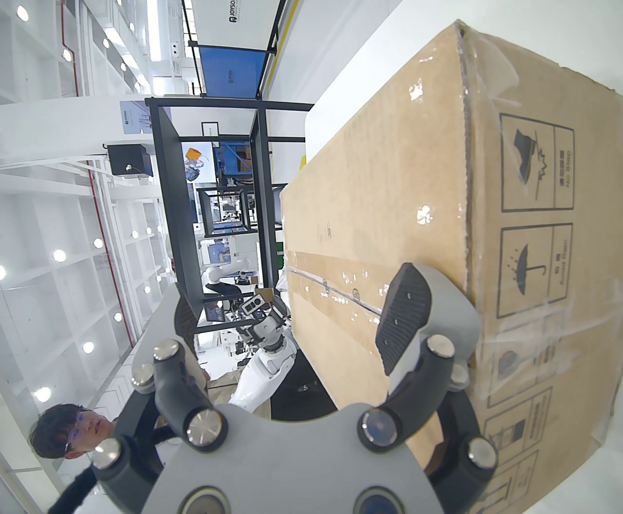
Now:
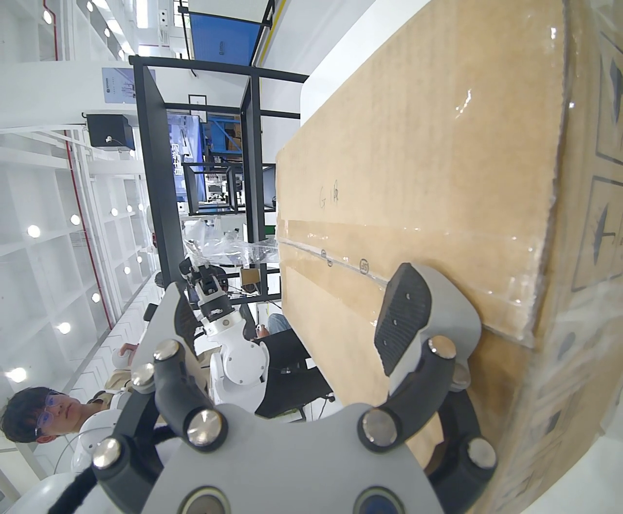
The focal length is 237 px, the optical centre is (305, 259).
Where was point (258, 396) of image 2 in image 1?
hidden
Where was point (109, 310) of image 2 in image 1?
[131, 329]
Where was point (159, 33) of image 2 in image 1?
[171, 65]
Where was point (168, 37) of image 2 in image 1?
[180, 67]
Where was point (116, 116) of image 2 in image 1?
[135, 146]
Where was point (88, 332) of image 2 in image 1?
[111, 351]
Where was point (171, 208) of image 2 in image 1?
[187, 232]
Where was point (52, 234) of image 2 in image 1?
[77, 257]
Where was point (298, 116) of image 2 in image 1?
[303, 139]
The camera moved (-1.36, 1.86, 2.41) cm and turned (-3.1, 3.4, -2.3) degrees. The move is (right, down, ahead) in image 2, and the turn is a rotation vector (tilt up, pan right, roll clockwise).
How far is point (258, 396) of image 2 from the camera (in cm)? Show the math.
In image 1: hidden, so can't triangulate
Estimated depth ~ 46.6 cm
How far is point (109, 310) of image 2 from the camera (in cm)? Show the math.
In image 1: (131, 329)
Lens distortion: small
Without the rotation = (131, 329) rotated by (3.1, -3.4, 2.3) degrees = (108, 311)
Shift in x = 108 - 109 = -1 px, too small to triangulate
Estimated depth ~ 432.4 cm
